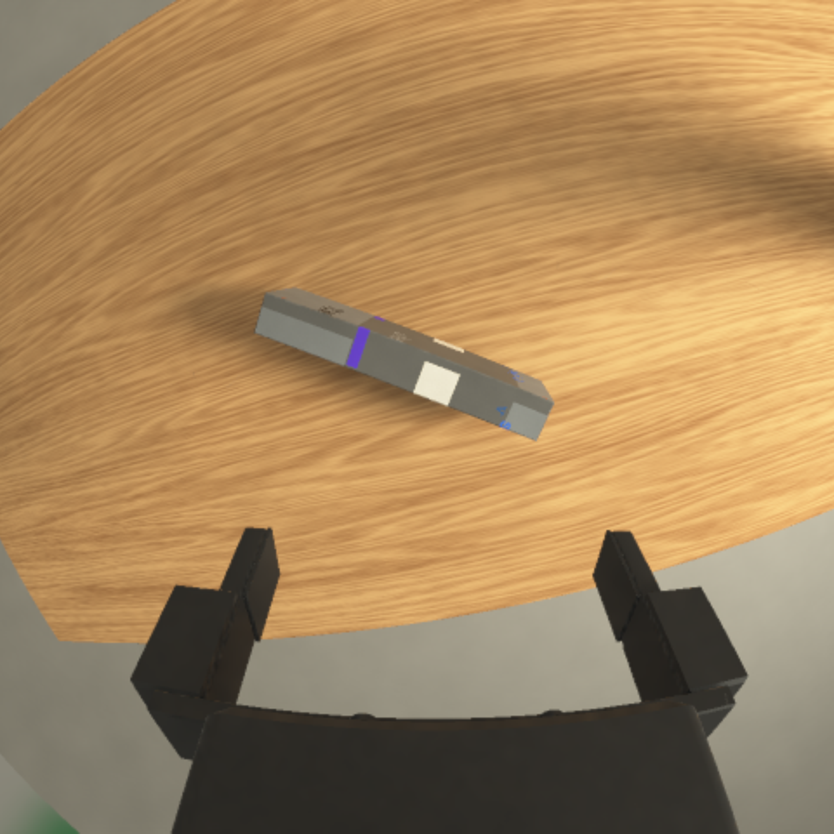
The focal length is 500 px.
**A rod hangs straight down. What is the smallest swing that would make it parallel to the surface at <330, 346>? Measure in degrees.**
~90°.

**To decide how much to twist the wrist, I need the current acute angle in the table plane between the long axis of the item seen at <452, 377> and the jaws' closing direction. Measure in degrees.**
~19°.

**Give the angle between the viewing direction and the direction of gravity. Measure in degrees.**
~18°.

